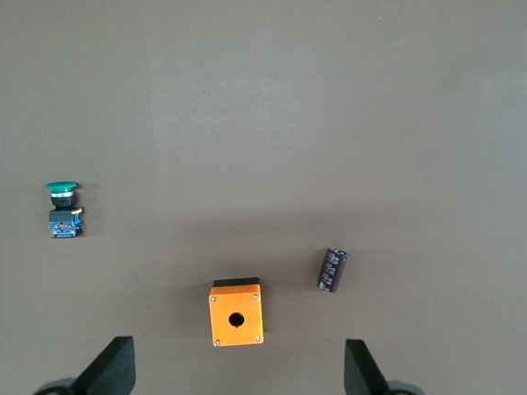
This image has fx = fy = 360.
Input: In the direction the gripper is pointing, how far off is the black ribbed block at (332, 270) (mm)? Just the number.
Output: 369
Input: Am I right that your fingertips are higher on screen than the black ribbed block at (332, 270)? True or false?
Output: false
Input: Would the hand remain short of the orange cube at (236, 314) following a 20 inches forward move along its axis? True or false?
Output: false
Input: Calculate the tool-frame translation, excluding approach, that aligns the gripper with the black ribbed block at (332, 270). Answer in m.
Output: right: 0.113, down: 0.063
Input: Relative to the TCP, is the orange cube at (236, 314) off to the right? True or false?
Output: false
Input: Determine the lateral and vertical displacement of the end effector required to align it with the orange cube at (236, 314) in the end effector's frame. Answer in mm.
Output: left: 31, down: 123
